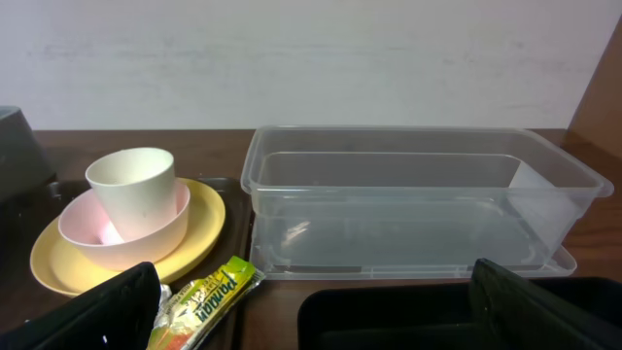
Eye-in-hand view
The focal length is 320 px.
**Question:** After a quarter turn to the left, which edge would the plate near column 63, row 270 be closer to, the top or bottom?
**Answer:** bottom

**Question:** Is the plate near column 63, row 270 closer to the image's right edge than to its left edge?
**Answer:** no

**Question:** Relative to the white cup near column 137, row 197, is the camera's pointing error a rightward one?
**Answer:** yes

